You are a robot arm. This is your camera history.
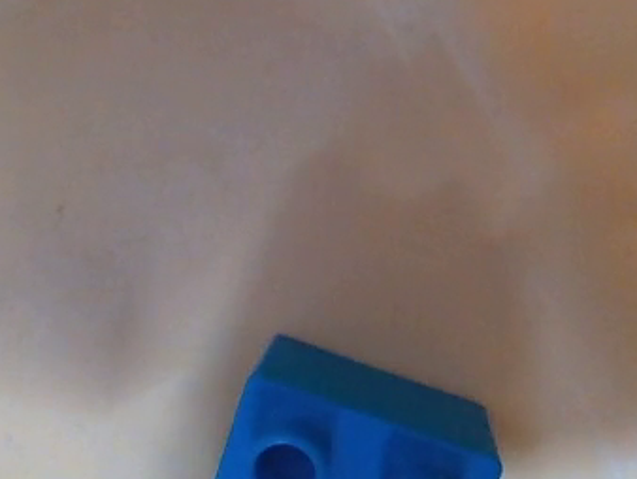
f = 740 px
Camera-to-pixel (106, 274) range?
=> approx. 11 cm
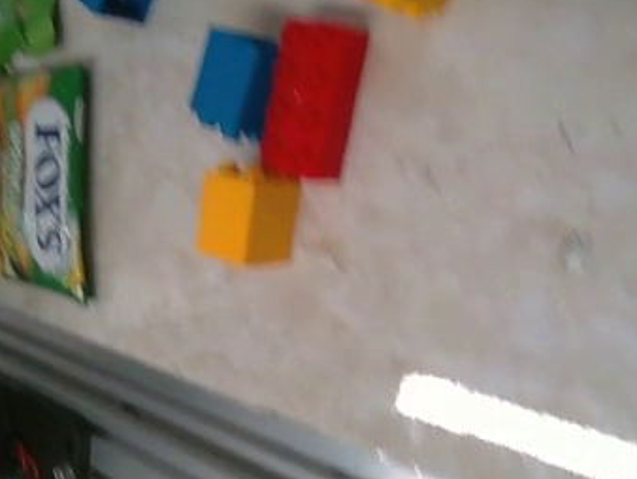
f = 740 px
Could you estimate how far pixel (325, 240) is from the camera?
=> approx. 33 cm
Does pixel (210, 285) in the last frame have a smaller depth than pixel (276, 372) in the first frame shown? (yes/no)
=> no
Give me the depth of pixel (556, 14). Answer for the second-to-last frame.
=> approx. 9 cm
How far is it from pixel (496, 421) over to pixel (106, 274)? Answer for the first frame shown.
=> approx. 6 cm
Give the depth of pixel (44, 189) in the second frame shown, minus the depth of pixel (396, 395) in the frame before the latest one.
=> 33 cm
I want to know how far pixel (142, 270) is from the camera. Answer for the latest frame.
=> approx. 41 cm
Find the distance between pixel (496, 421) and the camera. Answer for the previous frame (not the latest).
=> approx. 10 cm
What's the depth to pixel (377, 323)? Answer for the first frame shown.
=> approx. 10 cm
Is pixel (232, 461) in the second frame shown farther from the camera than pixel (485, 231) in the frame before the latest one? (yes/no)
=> yes
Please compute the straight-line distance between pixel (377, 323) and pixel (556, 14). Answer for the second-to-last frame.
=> approx. 5 cm
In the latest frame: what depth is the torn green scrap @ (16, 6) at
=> approx. 45 cm
